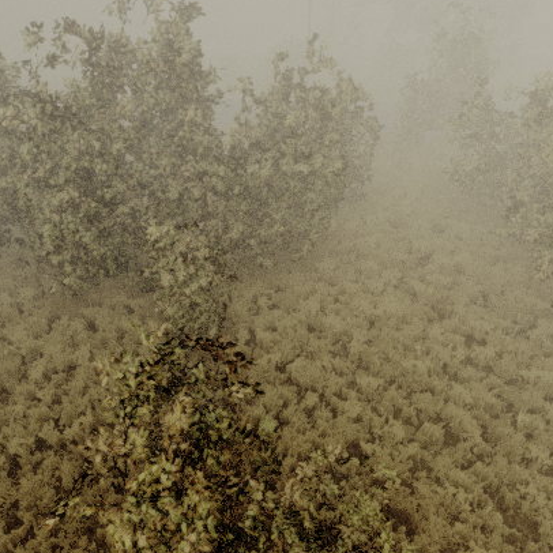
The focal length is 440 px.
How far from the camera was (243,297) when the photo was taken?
39.4 ft

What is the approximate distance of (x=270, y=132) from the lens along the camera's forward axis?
12346 mm

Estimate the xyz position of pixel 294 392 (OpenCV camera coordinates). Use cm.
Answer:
(38, 254, 939)

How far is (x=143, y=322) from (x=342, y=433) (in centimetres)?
607

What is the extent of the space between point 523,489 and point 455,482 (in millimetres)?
1001

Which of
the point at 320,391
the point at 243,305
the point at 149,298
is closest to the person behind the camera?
the point at 320,391

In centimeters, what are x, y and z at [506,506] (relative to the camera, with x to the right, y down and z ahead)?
(379, 382, 726)

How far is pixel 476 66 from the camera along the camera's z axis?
67.7 feet

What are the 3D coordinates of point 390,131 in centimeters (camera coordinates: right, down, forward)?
(607, -778, 2424)

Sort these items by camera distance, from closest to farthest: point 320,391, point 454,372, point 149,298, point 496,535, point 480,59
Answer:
point 496,535 < point 320,391 < point 454,372 < point 149,298 < point 480,59

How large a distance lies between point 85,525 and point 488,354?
867 centimetres

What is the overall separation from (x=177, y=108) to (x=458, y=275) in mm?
8832

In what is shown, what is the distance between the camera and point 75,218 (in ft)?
33.2

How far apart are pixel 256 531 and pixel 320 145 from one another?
9.66m

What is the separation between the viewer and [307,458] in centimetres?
767

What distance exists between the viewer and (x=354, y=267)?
43.7 ft

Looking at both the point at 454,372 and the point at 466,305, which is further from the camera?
the point at 466,305

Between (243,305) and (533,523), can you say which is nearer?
(533,523)

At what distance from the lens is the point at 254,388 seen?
162 inches

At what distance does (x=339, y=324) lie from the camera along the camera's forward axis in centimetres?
1087

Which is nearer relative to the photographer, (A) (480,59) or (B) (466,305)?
(B) (466,305)

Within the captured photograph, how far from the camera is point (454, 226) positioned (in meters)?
15.0
